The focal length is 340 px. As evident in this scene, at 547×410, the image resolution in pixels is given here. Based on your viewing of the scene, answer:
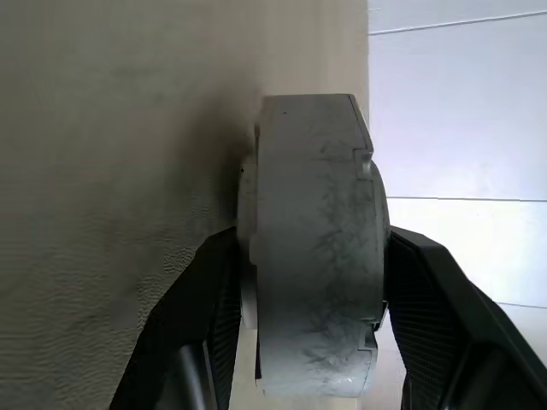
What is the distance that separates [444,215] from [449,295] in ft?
2.969

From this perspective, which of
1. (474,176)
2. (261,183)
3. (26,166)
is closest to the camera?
(26,166)

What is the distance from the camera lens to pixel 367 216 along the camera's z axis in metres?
0.078

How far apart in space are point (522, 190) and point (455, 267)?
91.1 centimetres

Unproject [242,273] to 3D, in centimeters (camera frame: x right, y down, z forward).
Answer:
(-0.8, 1.8, 8.9)

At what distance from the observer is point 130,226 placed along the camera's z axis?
0.248ft

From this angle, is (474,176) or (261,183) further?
(474,176)

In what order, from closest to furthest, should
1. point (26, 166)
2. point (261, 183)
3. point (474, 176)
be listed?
point (26, 166) < point (261, 183) < point (474, 176)

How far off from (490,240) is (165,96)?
39.41 inches

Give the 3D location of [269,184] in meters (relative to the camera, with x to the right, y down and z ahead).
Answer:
(-0.001, -0.006, 0.080)

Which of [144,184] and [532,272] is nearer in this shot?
[144,184]

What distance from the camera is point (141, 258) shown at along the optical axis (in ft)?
0.255

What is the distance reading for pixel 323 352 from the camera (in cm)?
8.1

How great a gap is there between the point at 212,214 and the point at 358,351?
0.186 feet

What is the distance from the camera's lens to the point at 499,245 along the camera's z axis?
2.891 ft

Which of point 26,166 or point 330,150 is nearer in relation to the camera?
point 26,166

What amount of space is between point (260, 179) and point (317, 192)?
14mm

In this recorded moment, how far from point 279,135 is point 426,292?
53mm

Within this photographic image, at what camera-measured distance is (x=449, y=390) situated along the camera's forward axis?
2.52 inches

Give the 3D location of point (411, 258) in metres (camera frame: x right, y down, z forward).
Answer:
(0.032, 0.012, 0.077)

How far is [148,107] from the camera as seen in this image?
8.1 centimetres

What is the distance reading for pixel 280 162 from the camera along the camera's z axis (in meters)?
0.084

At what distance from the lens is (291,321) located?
78 millimetres
